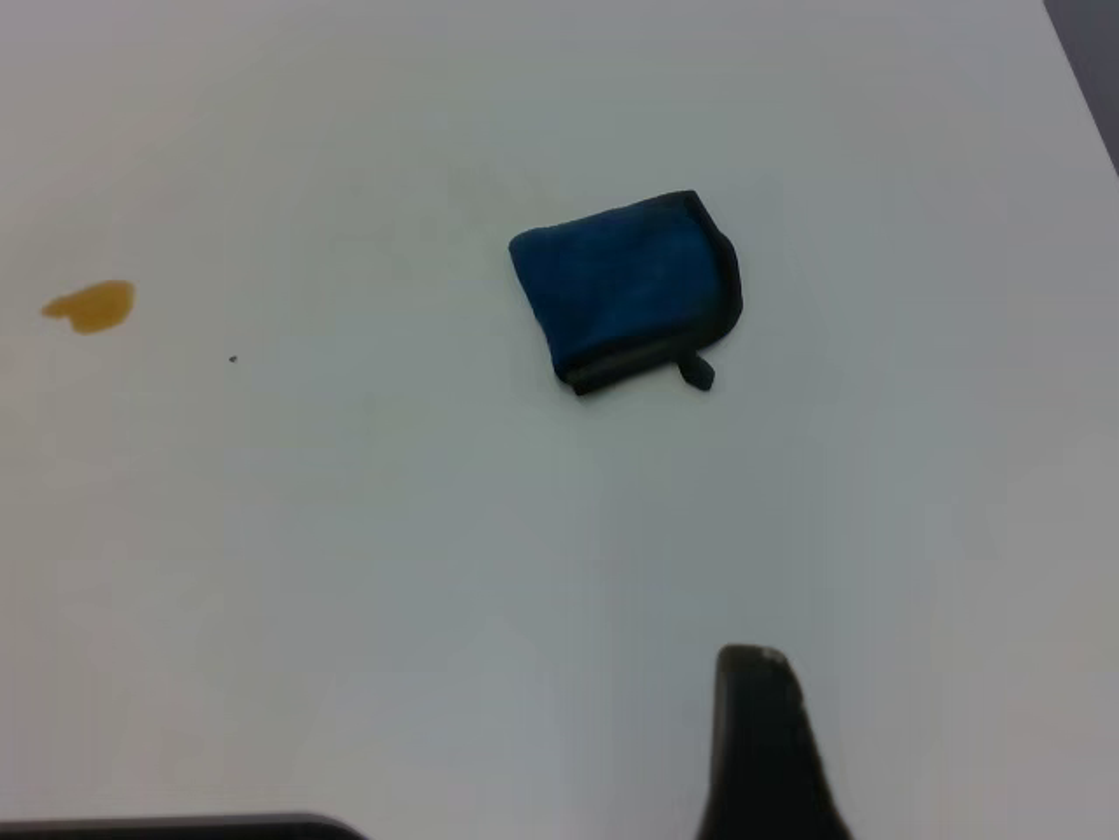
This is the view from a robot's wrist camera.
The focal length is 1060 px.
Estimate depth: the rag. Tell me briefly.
From the viewpoint of this photo, the rag is 22.4 inches away.
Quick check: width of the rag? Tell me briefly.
To fit around the rag, the fingers should spread 4.5 inches.
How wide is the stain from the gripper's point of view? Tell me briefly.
Measured across, the stain comes to 1.6 inches.
